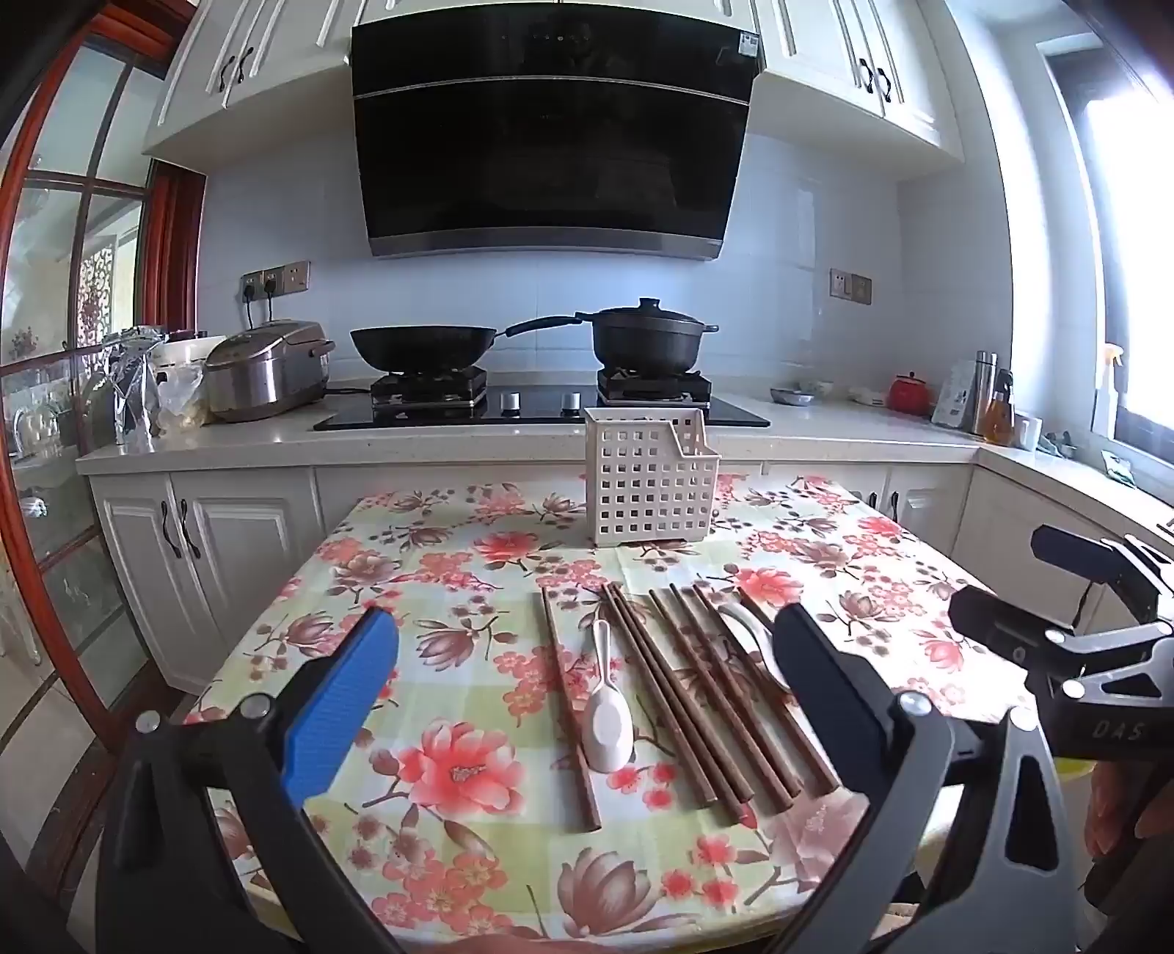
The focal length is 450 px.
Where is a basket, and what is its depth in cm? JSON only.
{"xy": [650, 459], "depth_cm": 49.0}
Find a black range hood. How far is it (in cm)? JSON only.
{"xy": [507, 124], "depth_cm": 76.2}
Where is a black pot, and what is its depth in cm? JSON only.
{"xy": [646, 339], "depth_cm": 82.4}
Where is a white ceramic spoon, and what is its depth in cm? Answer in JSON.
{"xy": [609, 740], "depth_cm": 24.3}
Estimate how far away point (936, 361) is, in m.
1.058
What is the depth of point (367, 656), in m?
0.092
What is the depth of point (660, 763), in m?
0.239
